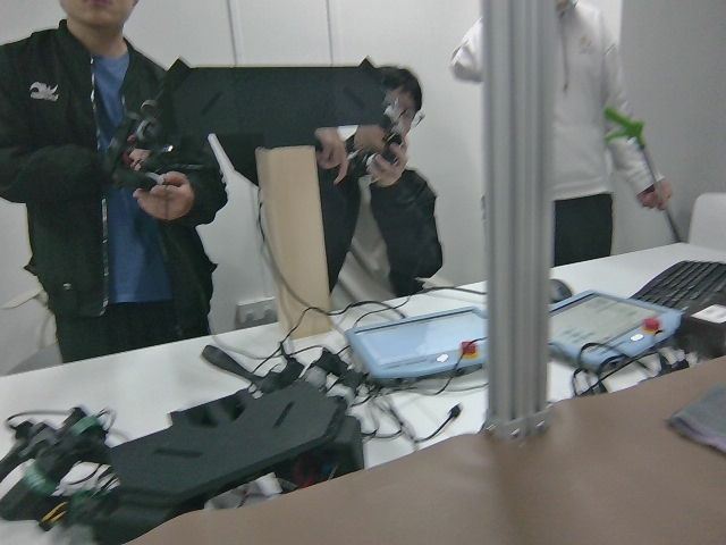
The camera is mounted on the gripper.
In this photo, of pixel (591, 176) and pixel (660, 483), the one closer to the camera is pixel (660, 483).
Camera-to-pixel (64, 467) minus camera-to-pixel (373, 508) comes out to 10.8 cm.
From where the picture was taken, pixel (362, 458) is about 58.7 cm away.
